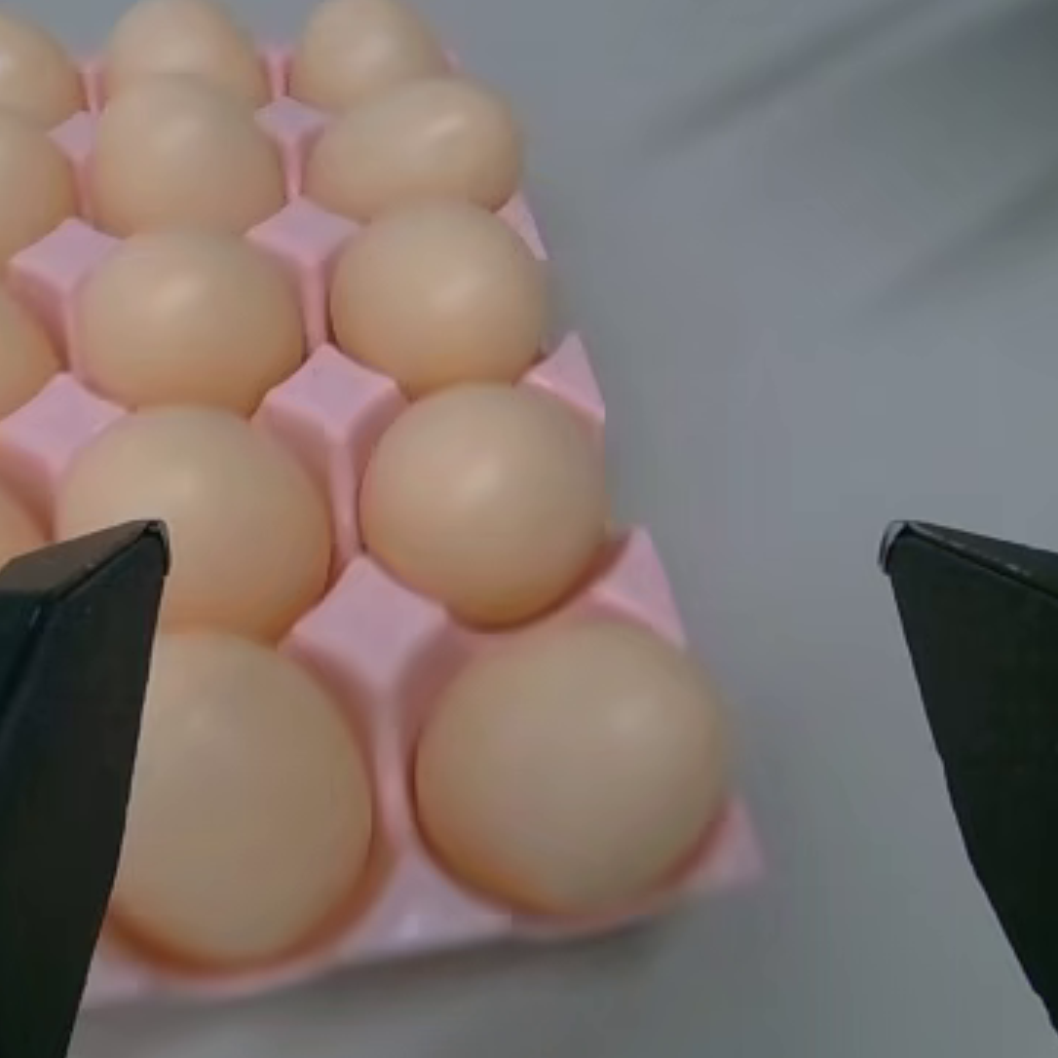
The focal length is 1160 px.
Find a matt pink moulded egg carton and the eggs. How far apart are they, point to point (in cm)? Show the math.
Matt pink moulded egg carton: at (334, 413), depth ≈ 19.9 cm
Eggs: at (486, 495), depth ≈ 17.3 cm
Offset in the image plane ≈ 2.8 cm
Depth offset = 19.9 − 17.3 = 2.6 cm
Straight-line distance = √(offset in the image plane² + depth offset²) = √(2.8² + 2.6²) = 3.8 cm
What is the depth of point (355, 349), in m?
0.211
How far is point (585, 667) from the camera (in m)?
0.171
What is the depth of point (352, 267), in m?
0.216
